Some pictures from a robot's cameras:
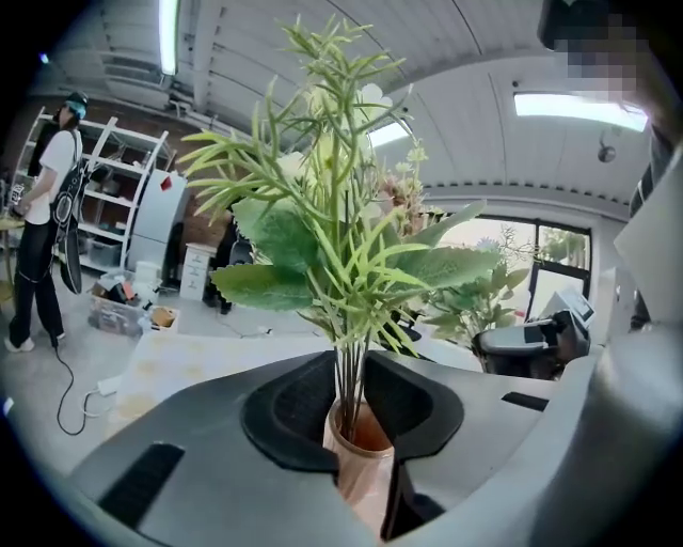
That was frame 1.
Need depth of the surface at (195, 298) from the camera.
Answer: Approximately 5.8 feet.
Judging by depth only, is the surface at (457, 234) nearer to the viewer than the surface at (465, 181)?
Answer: No
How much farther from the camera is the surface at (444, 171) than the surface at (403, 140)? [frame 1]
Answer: That's about 1.0 feet.
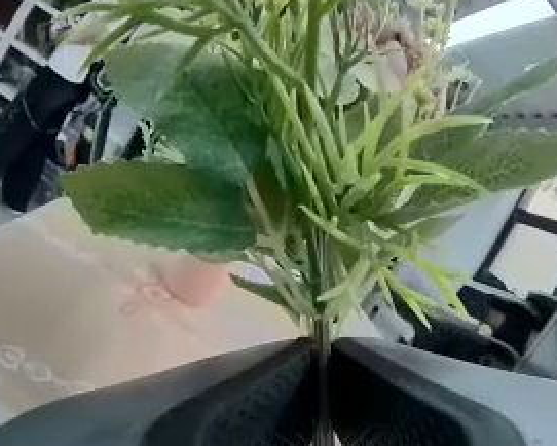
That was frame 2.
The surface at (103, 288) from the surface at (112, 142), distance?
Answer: It's about 8.5 feet.
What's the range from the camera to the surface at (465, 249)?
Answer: Close to 10.0 feet.
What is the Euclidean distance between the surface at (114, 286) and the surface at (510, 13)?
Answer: Somewhere around 7.6 feet.
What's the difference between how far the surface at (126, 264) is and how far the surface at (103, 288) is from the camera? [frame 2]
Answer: 0.2 feet.
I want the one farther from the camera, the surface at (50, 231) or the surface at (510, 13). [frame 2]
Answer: Farther: the surface at (510, 13)
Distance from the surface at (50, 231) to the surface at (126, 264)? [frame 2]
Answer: roughly 0.3 feet
